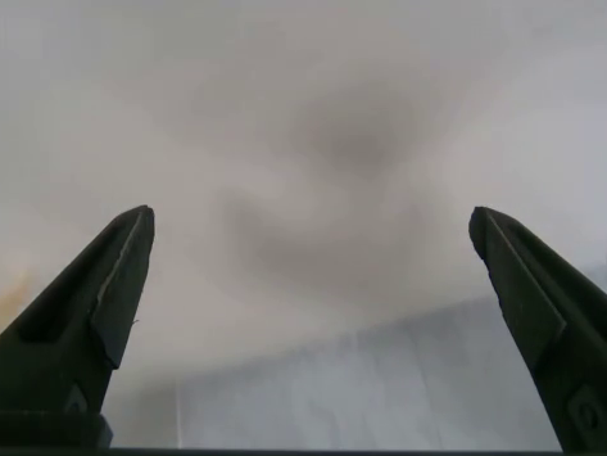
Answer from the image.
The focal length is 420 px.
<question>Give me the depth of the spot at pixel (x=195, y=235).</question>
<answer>That's 268 millimeters.</answer>
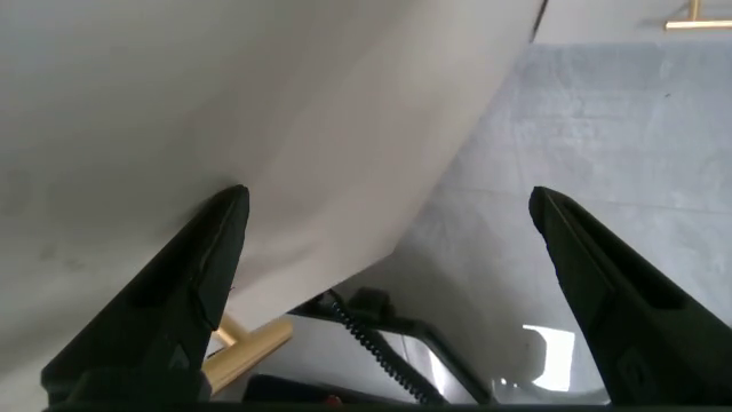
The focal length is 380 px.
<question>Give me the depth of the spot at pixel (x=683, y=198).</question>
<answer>That's 600 millimeters.</answer>
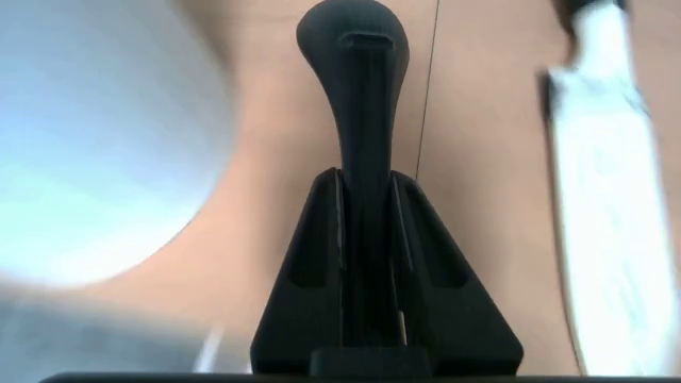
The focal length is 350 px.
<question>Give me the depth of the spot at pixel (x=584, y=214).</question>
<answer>That's 184 millimeters.</answer>
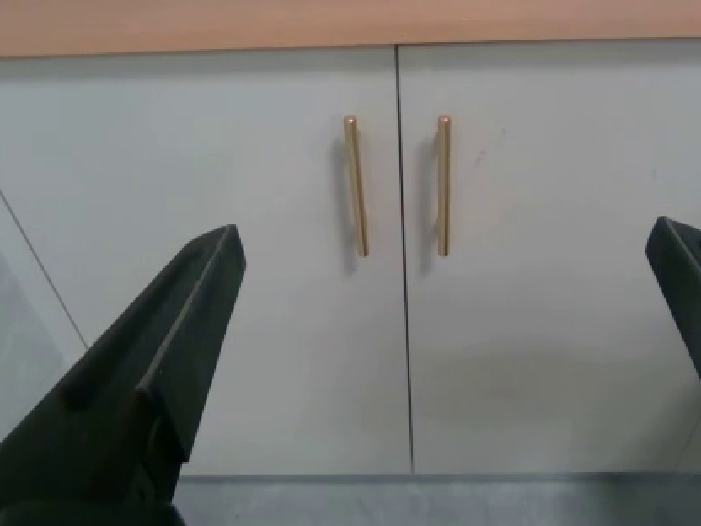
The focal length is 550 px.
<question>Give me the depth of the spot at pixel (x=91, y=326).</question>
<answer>That's 689 millimeters.</answer>
